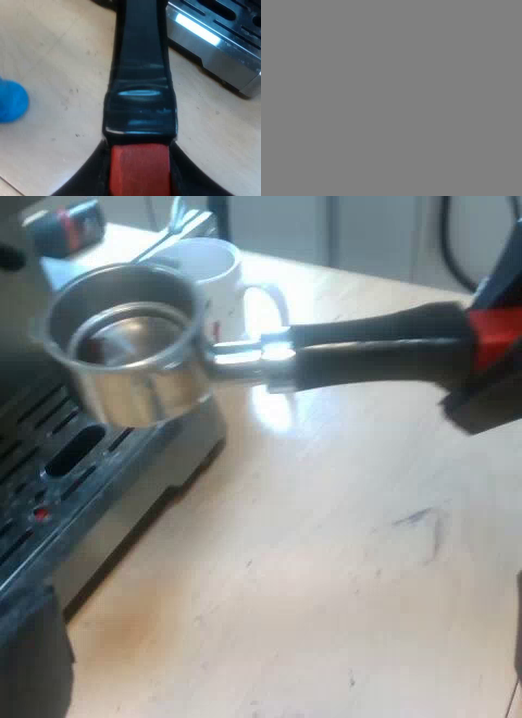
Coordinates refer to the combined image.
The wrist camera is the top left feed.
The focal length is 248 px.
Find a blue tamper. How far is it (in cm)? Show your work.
Pixel: (12, 100)
Edges: (14, 81), (14, 121)
Apparent size = 121 - 81 = 40 px
Actual size ≈ 4.5 cm
Distance from the camera = focal length · actual size / apparent size = 248 · 4.5 / 40 = 27.9 cm
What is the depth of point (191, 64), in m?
0.351
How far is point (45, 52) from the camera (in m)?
0.319
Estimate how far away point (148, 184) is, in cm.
8.2
